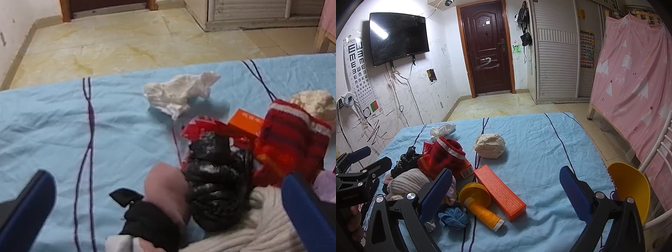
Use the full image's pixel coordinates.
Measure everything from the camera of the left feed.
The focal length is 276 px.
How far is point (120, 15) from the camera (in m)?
2.474
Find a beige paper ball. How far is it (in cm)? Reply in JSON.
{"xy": [320, 105], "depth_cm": 23.5}
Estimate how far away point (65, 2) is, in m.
2.287
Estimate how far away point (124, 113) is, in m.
0.277
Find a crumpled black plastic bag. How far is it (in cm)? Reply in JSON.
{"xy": [220, 181], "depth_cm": 14.9}
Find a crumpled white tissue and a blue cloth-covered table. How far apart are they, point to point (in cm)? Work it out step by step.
Crumpled white tissue: pixel (180, 91), depth ≈ 26.9 cm
Blue cloth-covered table: pixel (39, 141), depth ≈ 24.9 cm
Offset across the image ≈ 14.7 cm
Depth offset = 26.9 − 24.9 = 2.0 cm
Total distance = √(offset across the image² + depth offset²) = √(14.7² + 2.0²) = 14.8 cm
